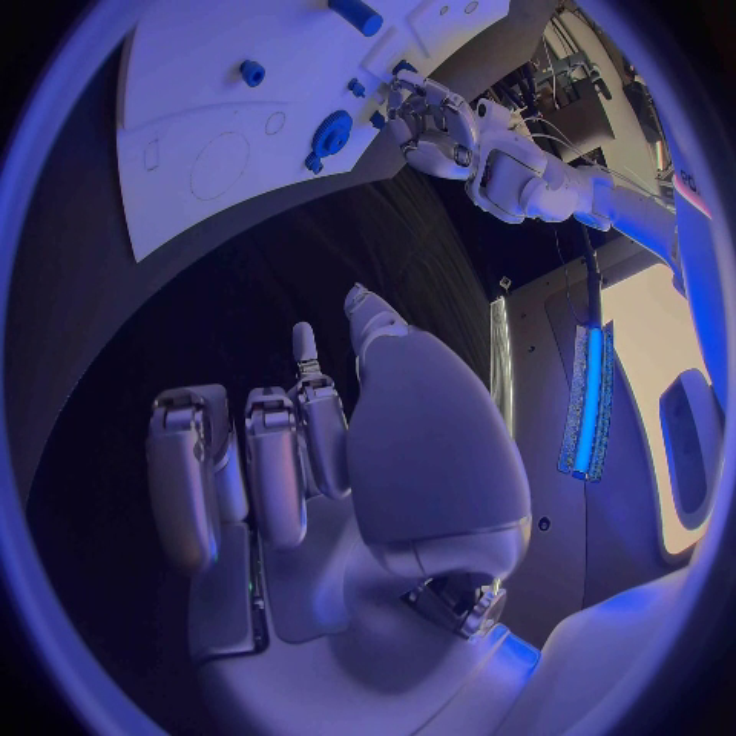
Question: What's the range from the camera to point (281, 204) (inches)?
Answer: approximately 11.7 in

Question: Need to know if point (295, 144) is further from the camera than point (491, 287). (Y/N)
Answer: N

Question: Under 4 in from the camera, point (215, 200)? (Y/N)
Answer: N

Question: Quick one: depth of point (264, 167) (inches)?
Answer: approximately 7.0 in

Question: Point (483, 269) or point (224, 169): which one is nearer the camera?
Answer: point (224, 169)

